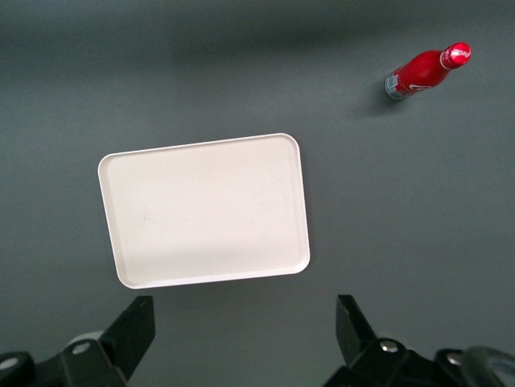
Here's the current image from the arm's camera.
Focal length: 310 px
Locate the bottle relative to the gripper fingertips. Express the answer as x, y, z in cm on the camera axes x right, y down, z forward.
(23.8, -22.4, 26.5)
